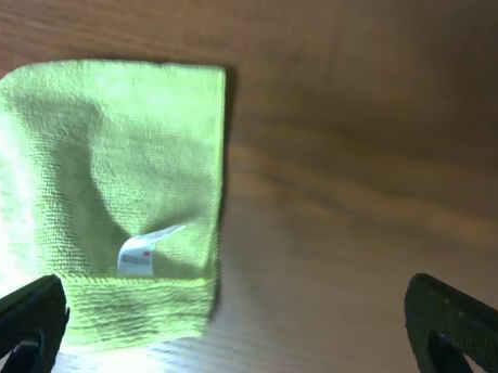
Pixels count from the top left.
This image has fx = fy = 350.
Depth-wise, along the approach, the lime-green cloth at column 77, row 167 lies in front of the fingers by 4.4 in.
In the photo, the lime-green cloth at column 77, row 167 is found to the left of the gripper.
